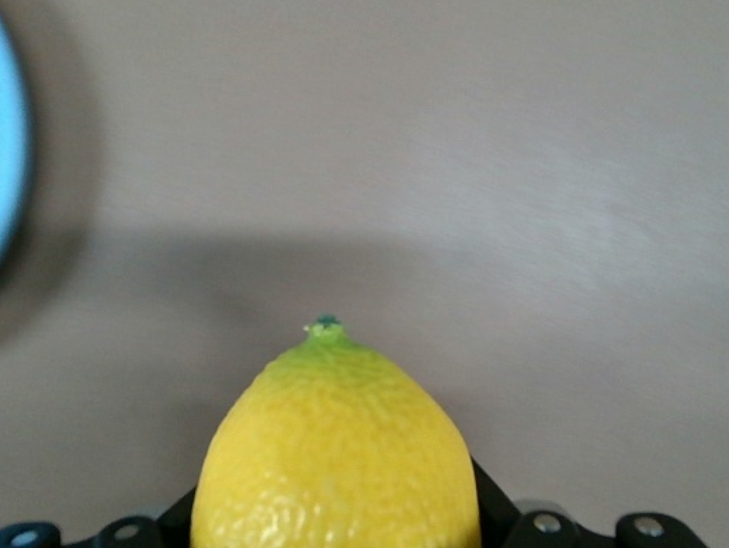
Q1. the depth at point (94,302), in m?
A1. 0.243 metres.

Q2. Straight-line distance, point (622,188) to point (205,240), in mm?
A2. 179 millimetres.

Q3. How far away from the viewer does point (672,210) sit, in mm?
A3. 221 millimetres.

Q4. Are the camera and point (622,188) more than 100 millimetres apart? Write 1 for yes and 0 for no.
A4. 1

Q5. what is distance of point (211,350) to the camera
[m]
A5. 0.240 metres.

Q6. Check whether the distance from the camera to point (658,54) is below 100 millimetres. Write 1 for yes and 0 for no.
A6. 0

